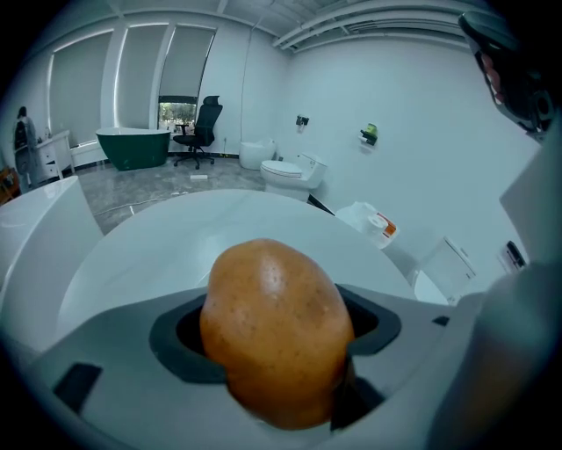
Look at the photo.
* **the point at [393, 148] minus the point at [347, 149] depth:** -0.4 m
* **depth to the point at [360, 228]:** 0.6 m
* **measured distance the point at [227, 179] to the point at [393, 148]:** 2.0 m
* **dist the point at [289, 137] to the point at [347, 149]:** 1.2 m
